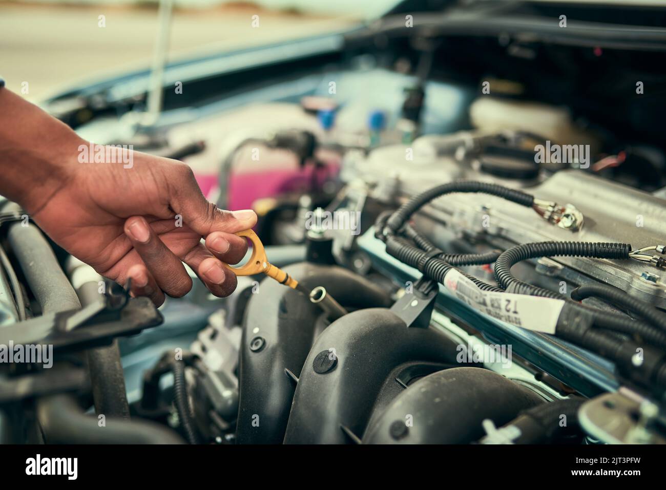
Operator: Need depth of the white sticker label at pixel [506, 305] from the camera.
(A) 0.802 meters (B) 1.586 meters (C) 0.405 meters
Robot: (C)
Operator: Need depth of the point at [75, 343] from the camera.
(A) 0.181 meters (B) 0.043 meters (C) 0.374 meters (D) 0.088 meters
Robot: (C)
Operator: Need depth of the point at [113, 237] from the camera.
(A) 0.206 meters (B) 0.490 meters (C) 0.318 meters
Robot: (B)
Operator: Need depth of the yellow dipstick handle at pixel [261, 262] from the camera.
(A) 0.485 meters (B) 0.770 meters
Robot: (A)
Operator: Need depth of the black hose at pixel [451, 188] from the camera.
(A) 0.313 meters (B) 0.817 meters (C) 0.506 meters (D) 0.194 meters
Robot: (C)
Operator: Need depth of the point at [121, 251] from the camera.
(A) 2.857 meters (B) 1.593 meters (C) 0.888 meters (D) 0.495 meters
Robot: (D)
